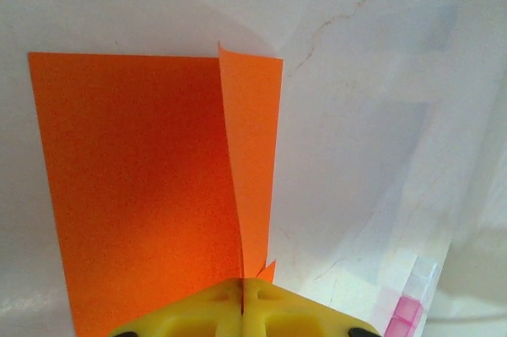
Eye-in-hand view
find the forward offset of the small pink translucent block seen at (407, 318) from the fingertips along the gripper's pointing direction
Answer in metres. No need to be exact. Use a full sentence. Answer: The small pink translucent block seen at (407, 318) lies ahead of the gripper tips, along the gripper axis, by 0.22 metres.
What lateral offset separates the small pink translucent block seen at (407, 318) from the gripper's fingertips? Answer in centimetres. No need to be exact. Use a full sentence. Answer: Seen from the wrist camera, the small pink translucent block seen at (407, 318) is offset from the fingertips by 21 centimetres to the right.
